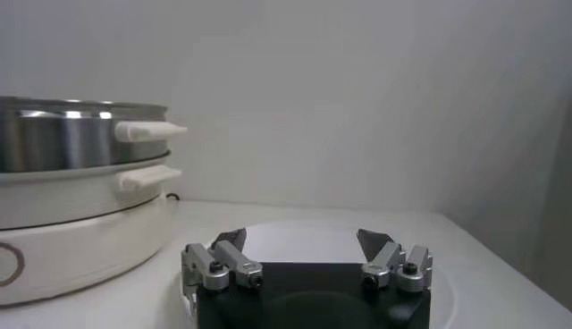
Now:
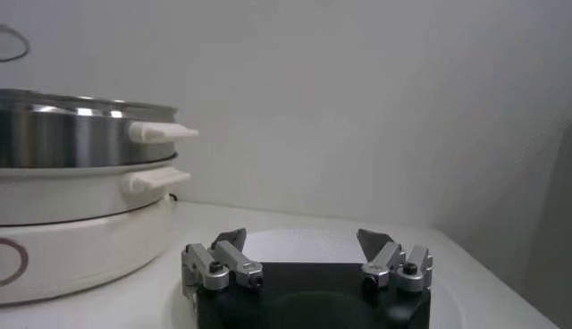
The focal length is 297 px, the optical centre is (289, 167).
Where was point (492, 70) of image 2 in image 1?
[489, 51]
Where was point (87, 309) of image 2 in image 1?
[85, 307]
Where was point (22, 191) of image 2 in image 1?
[15, 195]
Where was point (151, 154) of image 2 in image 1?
[141, 152]
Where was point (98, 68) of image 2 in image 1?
[95, 73]
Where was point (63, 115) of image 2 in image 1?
[52, 119]
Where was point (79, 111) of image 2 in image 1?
[68, 114]
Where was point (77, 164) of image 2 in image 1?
[68, 166]
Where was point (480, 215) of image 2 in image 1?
[483, 201]
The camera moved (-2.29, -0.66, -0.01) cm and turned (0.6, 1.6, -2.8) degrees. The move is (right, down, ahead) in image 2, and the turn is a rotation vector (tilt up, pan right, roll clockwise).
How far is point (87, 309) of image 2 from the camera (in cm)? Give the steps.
Same point in image 1: (85, 307)
Lens distortion: small
With the camera's turn undone = (85, 307) rotated by (-0.6, -1.6, 2.8) degrees = (65, 303)
Disparity in x = 65 - 87 = -22 px
Pixels from centre = 65 - 289 = -224 px
Depth = (focal length · move right - pixels from centre · move ahead) / disparity = (297 · (-2.29) - (-224) · (-0.01)) / (-22) = (-680.13 - 2.24) / (-22) = -682.37 / (-22) = 31.0 cm
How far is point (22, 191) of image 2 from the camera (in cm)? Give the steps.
Same point in image 1: (15, 195)
Lens distortion: small
With the camera's turn undone = (15, 195) rotated by (-0.6, -1.6, 2.8) degrees = (-2, 185)
Disparity in x = -2 - 22 = -24 px
Pixels from centre = -2 - 289 = -291 px
Depth = (focal length · move right - pixels from centre · move ahead) / disparity = (297 · (-2.29) - (-291) · (-0.01)) / (-24) = (-680.13 - 2.91) / (-24) = -683.04 / (-24) = 28.5 cm
